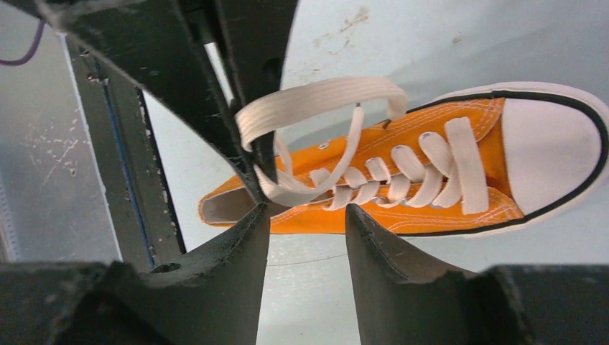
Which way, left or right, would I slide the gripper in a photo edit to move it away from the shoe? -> left
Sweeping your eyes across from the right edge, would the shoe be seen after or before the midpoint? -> before
